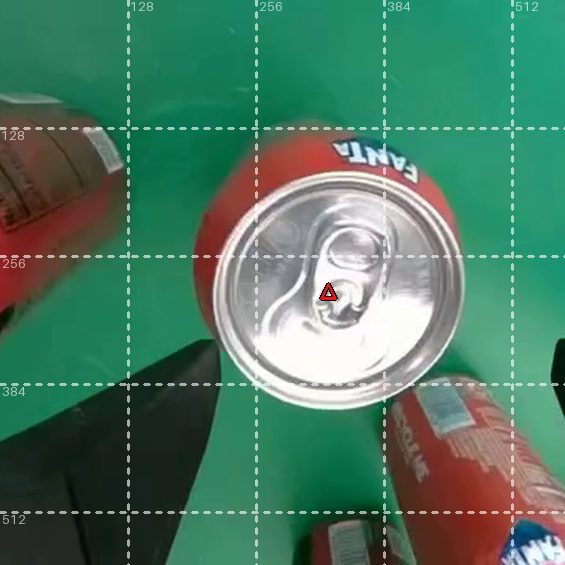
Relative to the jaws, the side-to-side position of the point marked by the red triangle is 1.5 cm left.
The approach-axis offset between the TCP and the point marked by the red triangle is 0.7 cm.
